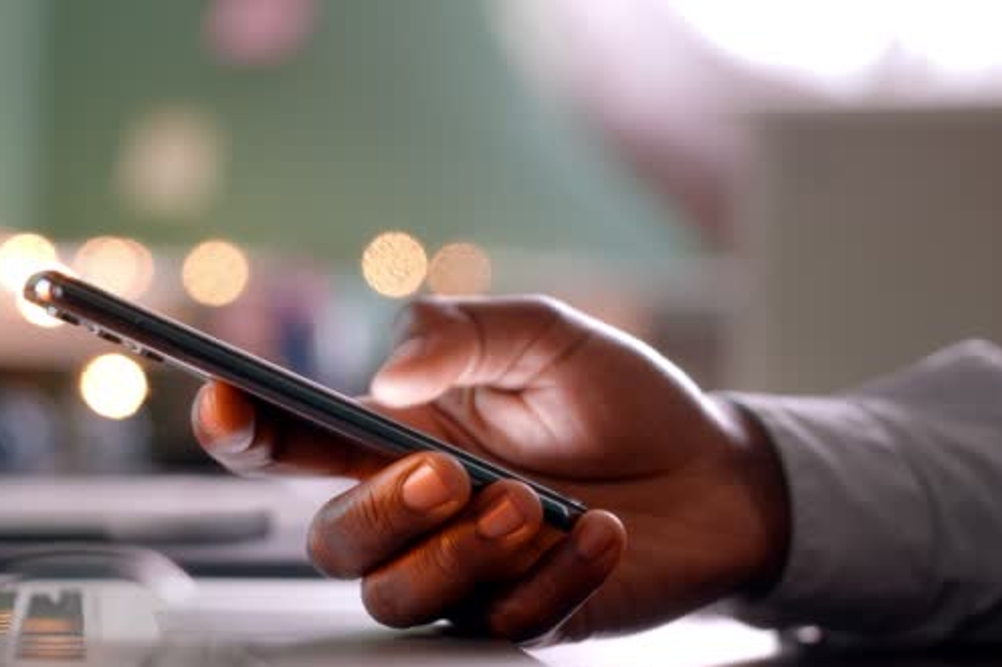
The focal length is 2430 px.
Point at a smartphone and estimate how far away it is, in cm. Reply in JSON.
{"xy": [261, 380], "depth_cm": 65.1}
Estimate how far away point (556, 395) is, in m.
0.802
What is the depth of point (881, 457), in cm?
82.5
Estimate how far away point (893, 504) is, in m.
0.819
